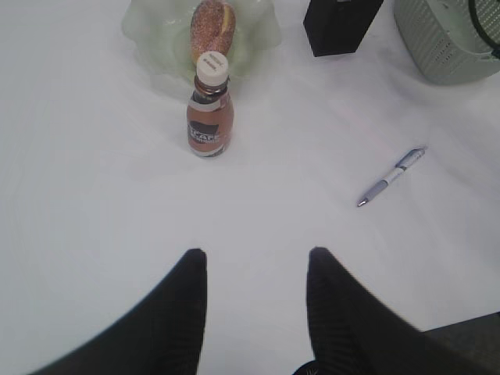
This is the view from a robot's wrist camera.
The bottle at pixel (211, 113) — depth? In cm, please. About 43.0 centimeters.
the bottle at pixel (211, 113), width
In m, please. About 0.049 meters.
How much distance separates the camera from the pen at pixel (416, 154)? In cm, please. About 55.5 centimeters.
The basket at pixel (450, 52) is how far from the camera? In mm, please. About 546 millimeters.
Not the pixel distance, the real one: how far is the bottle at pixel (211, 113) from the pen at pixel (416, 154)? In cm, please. About 31.0 centimeters.
